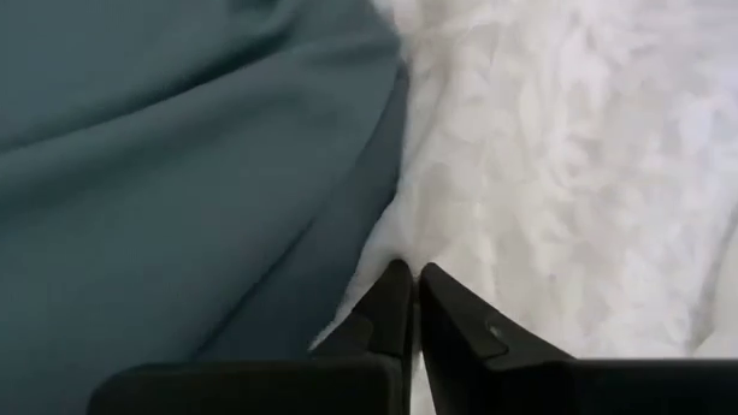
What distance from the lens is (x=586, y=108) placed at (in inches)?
7.00

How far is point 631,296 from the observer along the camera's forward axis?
171 millimetres

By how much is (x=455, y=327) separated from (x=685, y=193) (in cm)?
18.9

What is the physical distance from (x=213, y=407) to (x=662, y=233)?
0.213m

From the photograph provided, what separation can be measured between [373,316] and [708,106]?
23.0cm

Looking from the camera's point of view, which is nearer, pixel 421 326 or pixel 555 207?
pixel 421 326

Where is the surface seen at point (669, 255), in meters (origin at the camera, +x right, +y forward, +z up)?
(0.145, 0.182, -0.023)

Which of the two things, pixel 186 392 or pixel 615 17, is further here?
pixel 615 17

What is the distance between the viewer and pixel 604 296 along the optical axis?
166 millimetres

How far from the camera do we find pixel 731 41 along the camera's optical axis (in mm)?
209

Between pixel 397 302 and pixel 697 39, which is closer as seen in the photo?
pixel 397 302

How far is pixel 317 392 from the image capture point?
0.035 m

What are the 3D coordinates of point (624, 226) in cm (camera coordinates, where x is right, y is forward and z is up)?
(11.7, 17.5, -0.9)

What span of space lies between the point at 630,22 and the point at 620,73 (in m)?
0.029

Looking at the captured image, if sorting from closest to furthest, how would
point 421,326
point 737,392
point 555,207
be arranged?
point 737,392 < point 421,326 < point 555,207

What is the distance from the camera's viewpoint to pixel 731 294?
0.189m

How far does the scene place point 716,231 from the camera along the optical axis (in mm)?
191

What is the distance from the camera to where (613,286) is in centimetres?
16.8

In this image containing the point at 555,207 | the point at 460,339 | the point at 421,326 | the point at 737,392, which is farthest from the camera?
the point at 555,207

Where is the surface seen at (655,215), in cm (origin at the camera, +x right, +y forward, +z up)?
(13.7, 18.2, -0.4)

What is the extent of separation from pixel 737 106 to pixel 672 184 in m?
0.068

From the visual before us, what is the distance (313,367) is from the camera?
0.035m

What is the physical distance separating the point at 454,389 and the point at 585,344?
0.402 feet
